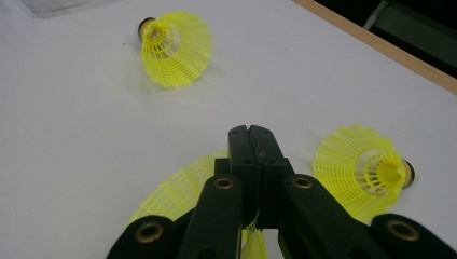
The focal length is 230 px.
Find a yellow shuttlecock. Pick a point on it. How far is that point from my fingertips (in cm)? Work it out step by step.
Where the fingertips would meet: at (246, 147), depth ~ 11.2 cm
Yellow shuttlecock: at (175, 36), depth ~ 22.5 cm
Ahead = object depth - fingertip depth = 22.5 - 11.2 = 11.3 cm
Right of the fingertips ~ -5.9 cm
Down from the fingertips ~ -9.9 cm
Straight-line distance = sqrt(ahead**2 + right**2 + down**2) = sqrt(11.3**2 + (-5.9)**2 + (-9.9)**2) = 16.1 cm
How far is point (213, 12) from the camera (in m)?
0.30
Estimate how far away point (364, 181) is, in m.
0.19
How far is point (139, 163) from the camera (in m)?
0.17
